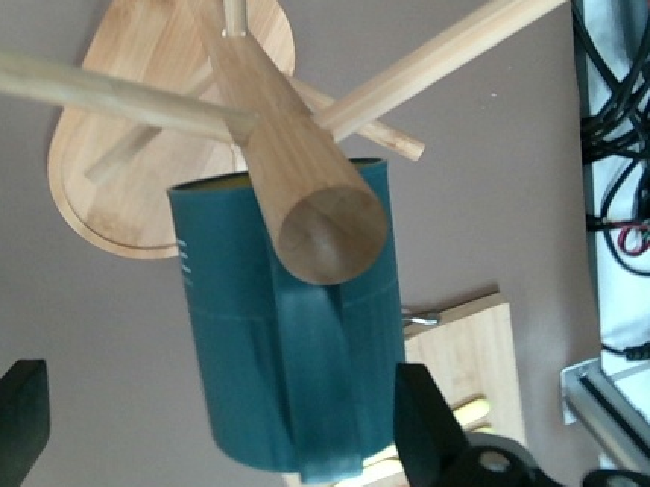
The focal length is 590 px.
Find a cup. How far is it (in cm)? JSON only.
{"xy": [299, 357], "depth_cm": 16.2}
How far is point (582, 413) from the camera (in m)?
0.555
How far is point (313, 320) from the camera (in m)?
0.157
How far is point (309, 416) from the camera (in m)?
0.167
